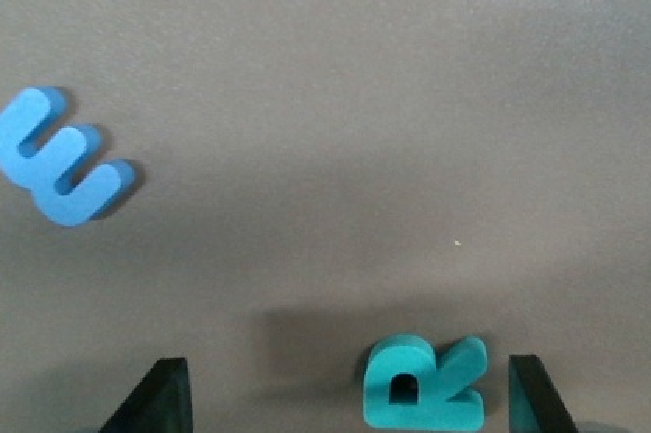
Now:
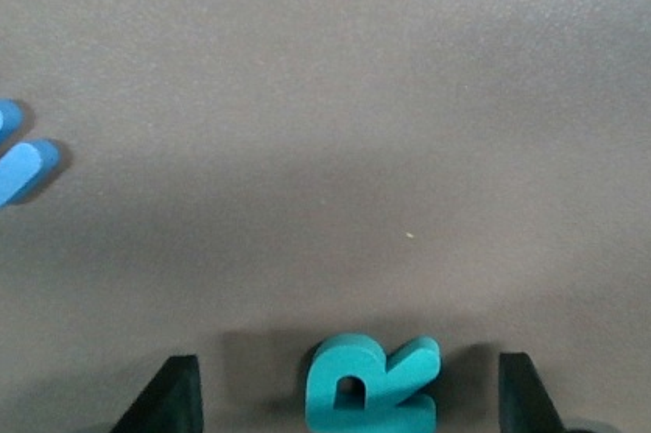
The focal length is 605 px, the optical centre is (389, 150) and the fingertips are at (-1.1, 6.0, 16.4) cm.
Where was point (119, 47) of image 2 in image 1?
[186, 73]
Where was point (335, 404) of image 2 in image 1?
[390, 399]
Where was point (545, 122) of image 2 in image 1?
[563, 115]
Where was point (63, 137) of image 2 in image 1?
[138, 157]
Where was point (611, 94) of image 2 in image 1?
[624, 87]
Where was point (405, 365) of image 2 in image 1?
[454, 363]
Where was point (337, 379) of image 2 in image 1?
[392, 377]
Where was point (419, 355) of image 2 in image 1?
[467, 354]
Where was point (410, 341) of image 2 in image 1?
[457, 341]
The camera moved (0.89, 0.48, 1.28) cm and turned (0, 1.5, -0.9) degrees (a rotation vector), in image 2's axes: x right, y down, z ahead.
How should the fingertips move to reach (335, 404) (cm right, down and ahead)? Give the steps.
Same point in image 1: (390, 399)
Lens distortion: small
With the camera's turn undone = (390, 399) rotated by (0, -1.5, 0.9) degrees = (370, 399)
Disparity in x = 370 − 335 = 35 px
Pixels from centre = 370 − 389 = -19 px
Depth = (focal length × move right − pixels from centre × move ahead) ÷ disparity = (605 × 0.89 − (-19) × 1.28) ÷ 35 = (538.45 − (-24.32)) ÷ 35 = 562.77 ÷ 35 = 16.1 cm
Right of the camera = (x − centre x) × depth ÷ focal length = (335 − 389) × 16.1 ÷ 605 = -1.4 cm
Down from the camera = (y − centre y) × depth ÷ focal length = (404 − 150) × 16.1 ÷ 605 = 6.8 cm
From the fingertips = (right, down, depth) − fingertips = (-1.4, 6.8, 16.1) − (-1.1, 6.0, 16.4) = (-0.3, 0.8, -0.3) cm
Between the fingers? yes
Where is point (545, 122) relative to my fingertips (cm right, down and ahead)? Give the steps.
Same point in image 1: (563, 115)
Lens distortion: small
With the camera's turn undone = (563, 115) rotated by (0, -1.5, 0.9) degrees = (546, 118)
Disparity in y = 118 − 122 = -4 px, too small to triangulate
Depth ≈ 15.2 cm
Right of the camera = (x − centre x) × depth ÷ focal length = (545 − 389) × 15.2 ÷ 605 = 3.9 cm
Down from the camera = (y − centre y) × depth ÷ focal length = (122 − 150) × 15.2 ÷ 605 = -0.7 cm
From the fingertips = (right, down, depth) − fingertips = (3.9, -0.7, 15.2) − (-1.1, 6.0, 16.4) = (5.0, -6.7, -1.2) cm
Between the fingers? no
